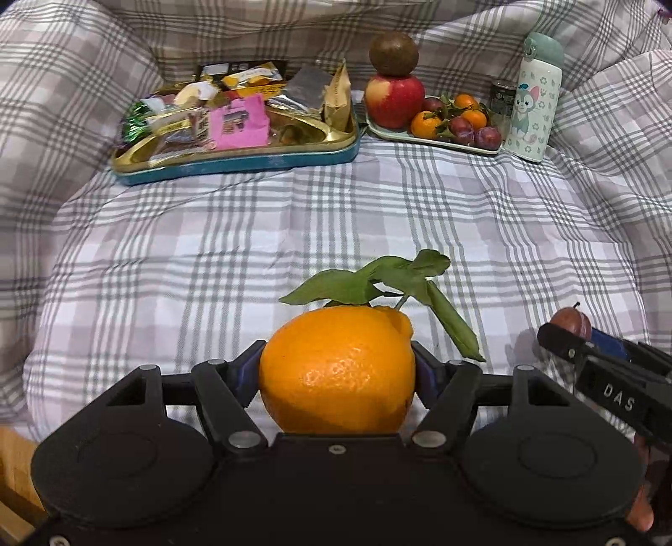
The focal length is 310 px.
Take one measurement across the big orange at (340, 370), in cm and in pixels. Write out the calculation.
Real size ~ 6.0 cm
Endpoints: (259, 370), (414, 370)
Apparent size = 414 - 259 = 155 px
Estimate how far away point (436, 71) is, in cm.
37.8
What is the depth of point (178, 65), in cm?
35.3
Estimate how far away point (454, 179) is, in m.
0.33
